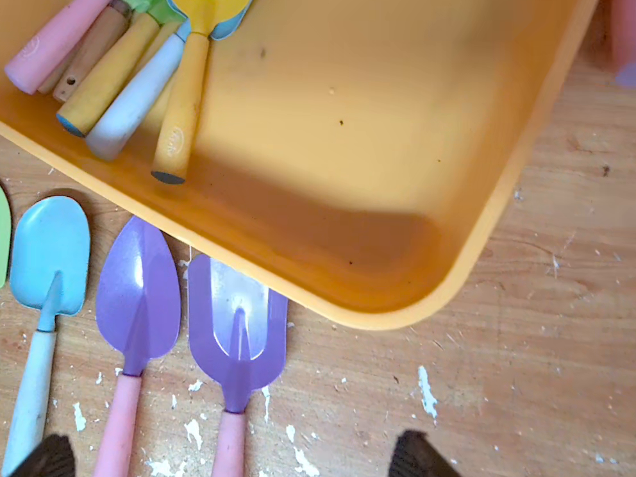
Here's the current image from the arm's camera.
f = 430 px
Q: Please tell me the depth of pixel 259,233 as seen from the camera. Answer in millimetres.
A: About 303 mm.
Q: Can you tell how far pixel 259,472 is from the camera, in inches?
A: Looks like 12 in.
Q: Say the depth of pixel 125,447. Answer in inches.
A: It's roughly 12 in from the lens.
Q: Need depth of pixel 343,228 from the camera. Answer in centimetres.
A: I'd say 30 cm.
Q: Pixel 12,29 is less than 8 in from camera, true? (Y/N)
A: N.
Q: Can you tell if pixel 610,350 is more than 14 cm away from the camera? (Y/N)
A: Y.
